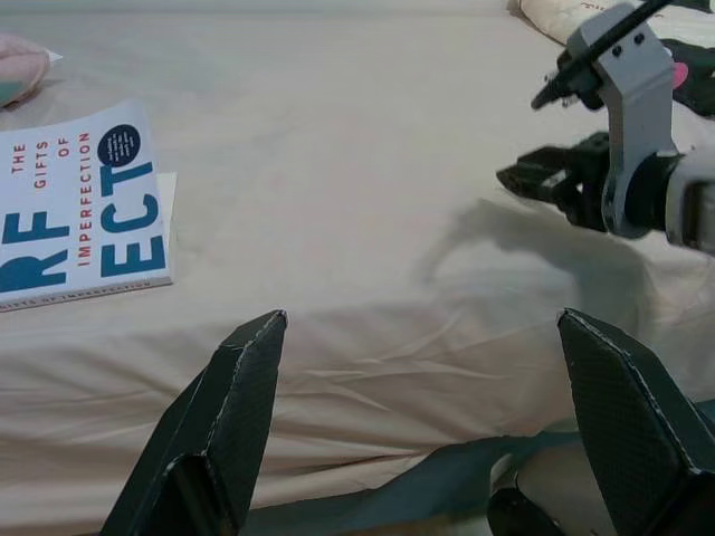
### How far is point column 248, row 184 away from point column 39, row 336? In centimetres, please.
20.6 cm.

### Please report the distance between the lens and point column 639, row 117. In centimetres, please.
26.3 cm.

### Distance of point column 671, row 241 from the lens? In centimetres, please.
27.4 cm.

